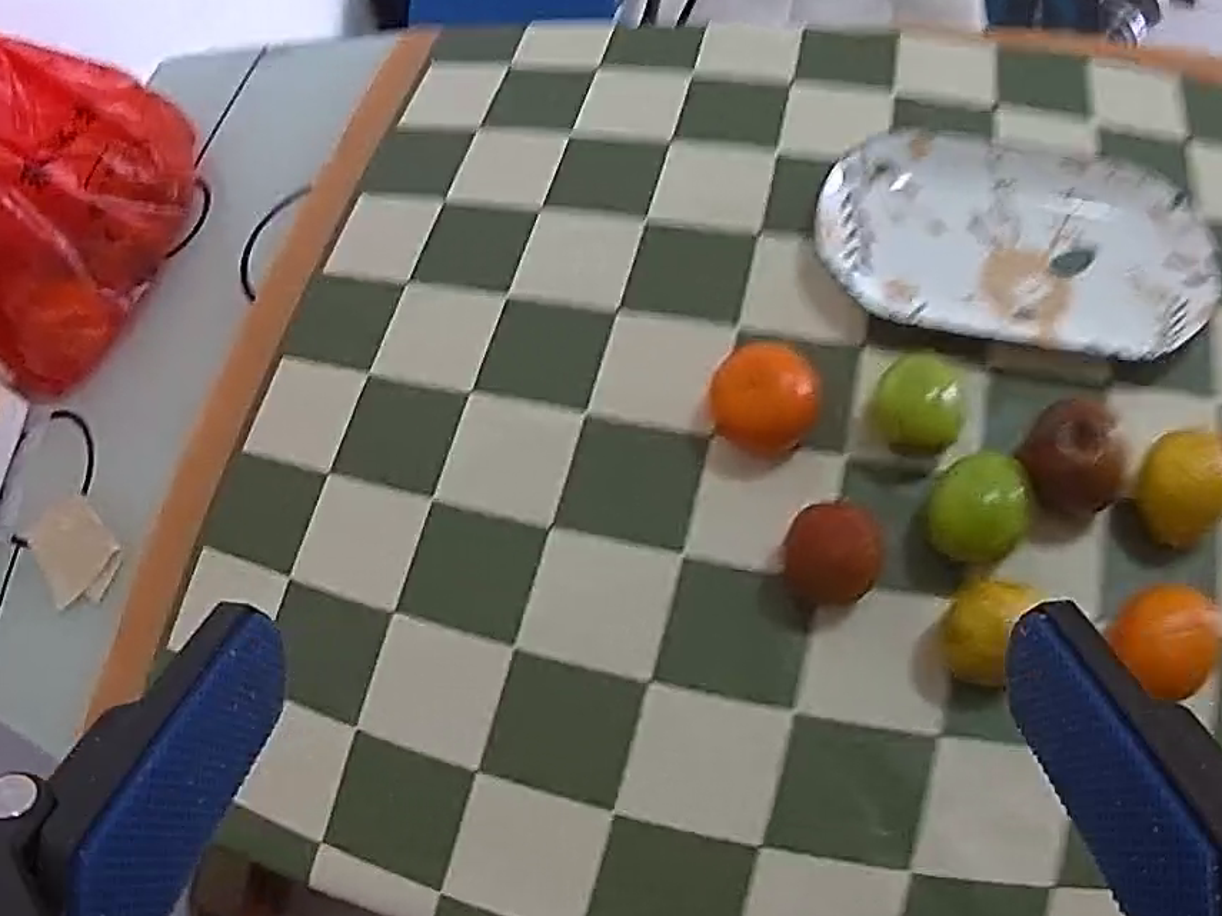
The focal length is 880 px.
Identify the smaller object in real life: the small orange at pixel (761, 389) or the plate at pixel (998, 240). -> The small orange
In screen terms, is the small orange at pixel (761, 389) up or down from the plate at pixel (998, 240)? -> Down
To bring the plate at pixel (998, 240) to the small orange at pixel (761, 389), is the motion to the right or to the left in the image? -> Left
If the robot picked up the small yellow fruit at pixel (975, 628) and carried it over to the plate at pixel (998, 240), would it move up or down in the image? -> Up
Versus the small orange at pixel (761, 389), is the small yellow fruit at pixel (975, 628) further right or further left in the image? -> Right
